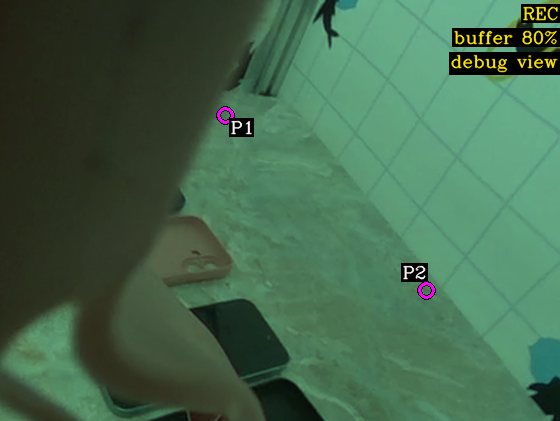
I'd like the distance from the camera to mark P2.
61.8 centimeters
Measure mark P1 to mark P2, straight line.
32.5 centimeters
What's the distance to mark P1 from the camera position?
74.9 centimeters
